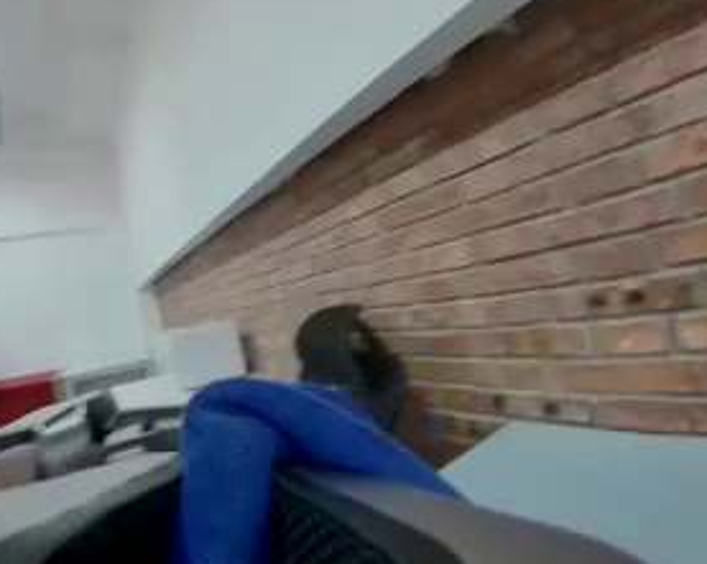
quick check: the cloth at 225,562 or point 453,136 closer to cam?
the cloth at 225,562

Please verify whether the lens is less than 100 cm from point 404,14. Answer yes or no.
yes

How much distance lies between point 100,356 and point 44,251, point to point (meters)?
~1.174 m

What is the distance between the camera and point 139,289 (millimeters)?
~3091 mm

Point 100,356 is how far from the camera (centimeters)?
~301.8 cm

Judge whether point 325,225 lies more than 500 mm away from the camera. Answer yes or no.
yes

